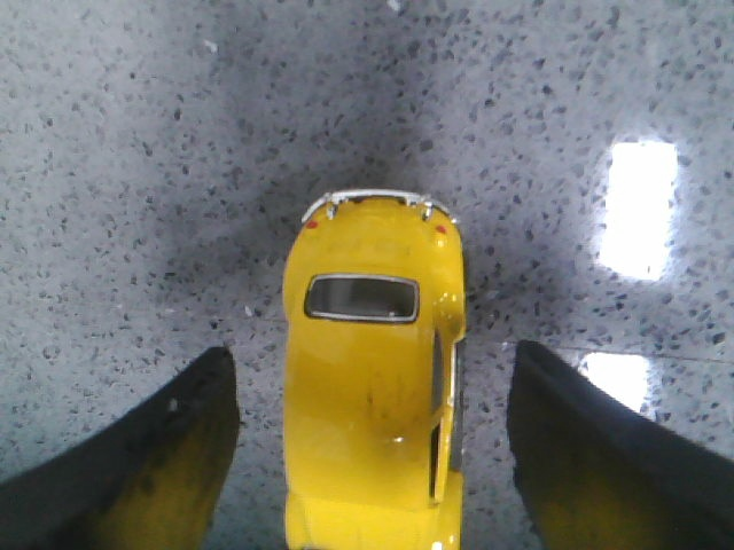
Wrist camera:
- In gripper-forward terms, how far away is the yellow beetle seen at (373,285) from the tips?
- Estimated 19 millimeters.
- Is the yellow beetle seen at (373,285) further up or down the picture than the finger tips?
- In the picture, the yellow beetle seen at (373,285) appears further up.
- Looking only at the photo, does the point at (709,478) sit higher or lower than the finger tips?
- The point at (709,478) is lower in the photo.
